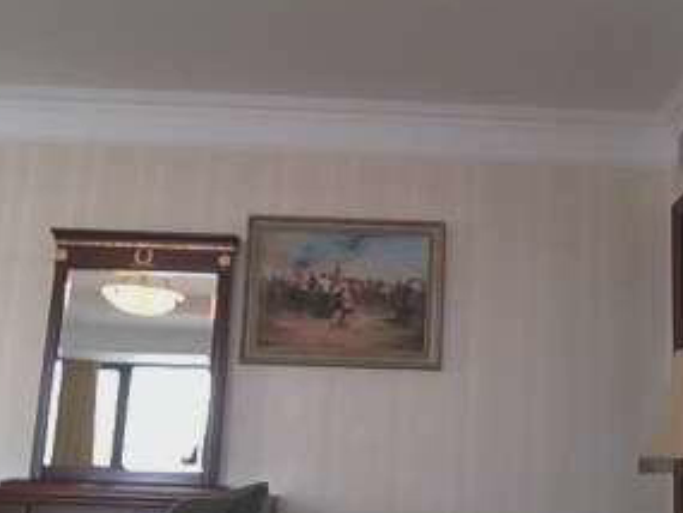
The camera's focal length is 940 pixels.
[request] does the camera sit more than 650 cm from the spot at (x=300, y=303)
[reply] No.
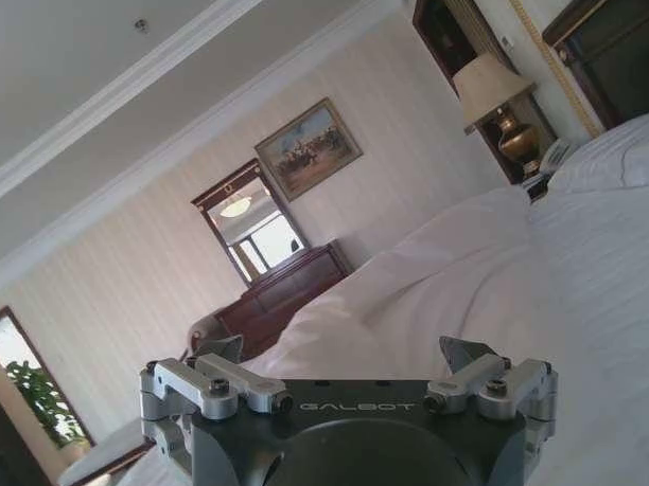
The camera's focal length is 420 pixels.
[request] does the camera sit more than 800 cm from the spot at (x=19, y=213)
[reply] No.
